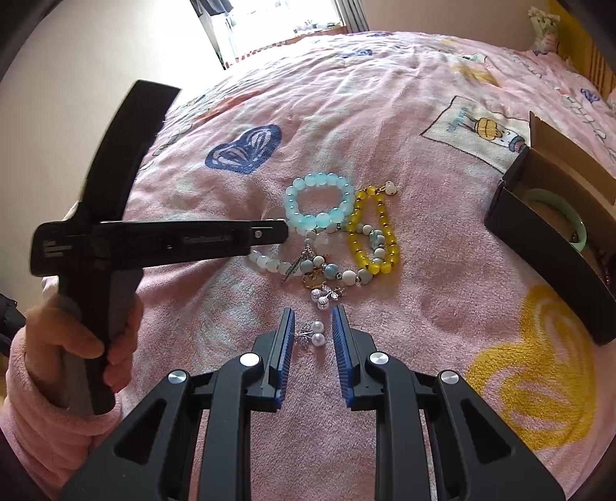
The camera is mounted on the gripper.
Question: Looking at this photo, would you say the surface at <251, 107> is nearer to the camera than the surface at <320, 289>?
(A) No (B) Yes
Answer: (A) No

Question: dist the surface at <340, 206> to the surface at <148, 305>?
(A) 7.7 inches (B) 3.5 inches
Answer: (A) 7.7 inches

Question: How far is the surface at <340, 206> from me, looking through this camera?
(A) 7.6 inches (B) 4.4 inches
Answer: (A) 7.6 inches

Question: In this picture, how far from the camera is the surface at <348, 83>?
(A) 6.2 inches (B) 2.9 inches (C) 13.5 inches
Answer: (C) 13.5 inches

Question: Along the viewing direction, how far away is the surface at <460, 322>?
(A) 7.2 inches (B) 4.6 inches (C) 2.9 inches
Answer: (B) 4.6 inches

Question: How big is the depth gap between the surface at <148, 305> and the surface at <344, 452>?
(A) 3.4 inches (B) 1.6 inches (C) 7.3 inches (D) 0.7 inches
Answer: (A) 3.4 inches

